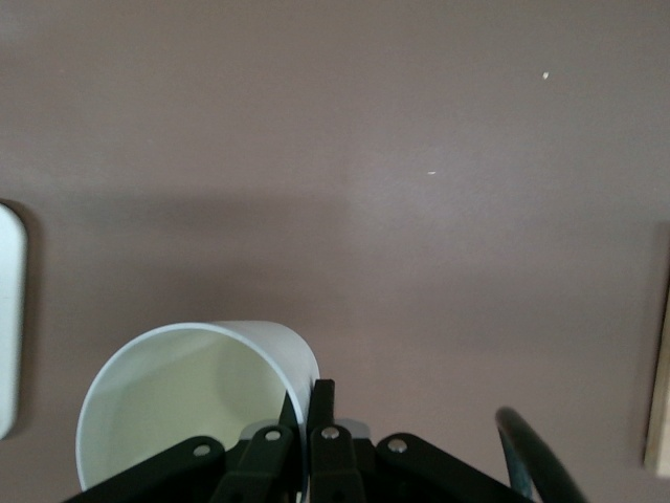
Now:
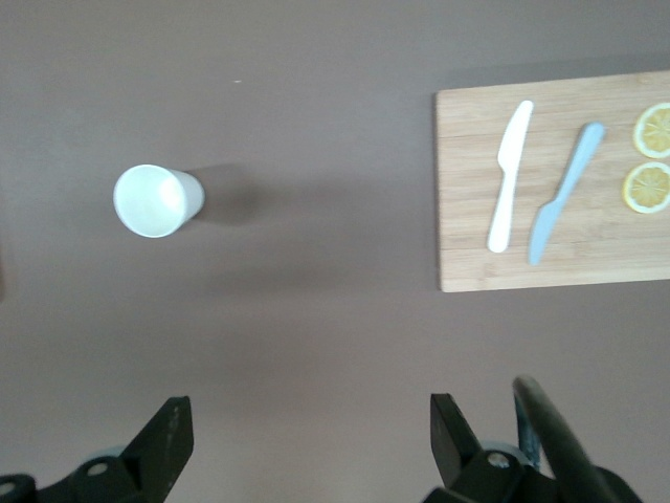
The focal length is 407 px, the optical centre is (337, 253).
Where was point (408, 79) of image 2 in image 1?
[650, 199]
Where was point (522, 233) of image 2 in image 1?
out of view
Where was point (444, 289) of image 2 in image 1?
[658, 472]
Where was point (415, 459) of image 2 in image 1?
out of view
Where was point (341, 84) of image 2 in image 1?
[567, 194]
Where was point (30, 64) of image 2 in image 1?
[148, 111]
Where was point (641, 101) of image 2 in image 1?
out of view
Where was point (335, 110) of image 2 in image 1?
[553, 226]
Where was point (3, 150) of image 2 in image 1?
[79, 220]
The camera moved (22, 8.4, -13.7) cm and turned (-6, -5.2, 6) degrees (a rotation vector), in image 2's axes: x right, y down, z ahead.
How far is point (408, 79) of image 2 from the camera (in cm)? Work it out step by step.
Same point in image 1: (650, 199)
Lens distortion: small
Corrected for the turn = (650, 199) rotated by (6, 5.2, -6) degrees = (712, 110)
Disparity in x = 712 − 408 = 304 px
Pixels from centre = 712 − 337 = 375 px
Depth = (focal length × move right − pixels from centre × move ahead) / disparity = (407 × 22 − 375 × (-13.7)) / 304 = (8954 − (-5137.5)) / 304 = 14091.5 / 304 = 46.4 cm
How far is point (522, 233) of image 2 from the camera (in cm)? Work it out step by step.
Same point in image 1: out of view, so can't triangulate
Estimated depth ≈ 48.3 cm
